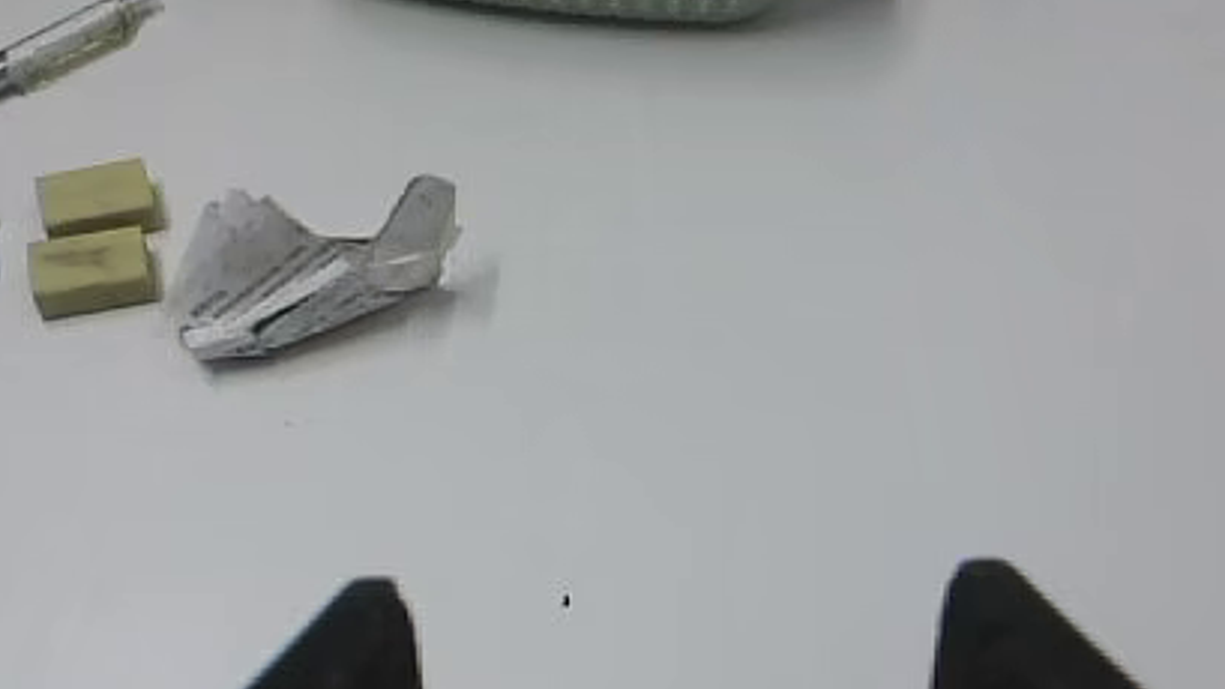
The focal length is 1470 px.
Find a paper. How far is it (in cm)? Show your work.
Pixel: (306, 271)
Opposite edges: (175, 283), (447, 257)
Size in the image = sqrt((447 - 175)**2 + (283 - 257)**2) = 273 px
Actual size ~ 7.7 cm
Distance = focal length * actual size / size in the image = 1470 * 7.7 / 273 = 41.5 cm
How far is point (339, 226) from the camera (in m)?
0.45
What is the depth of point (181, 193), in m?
0.45
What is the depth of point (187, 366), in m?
0.41
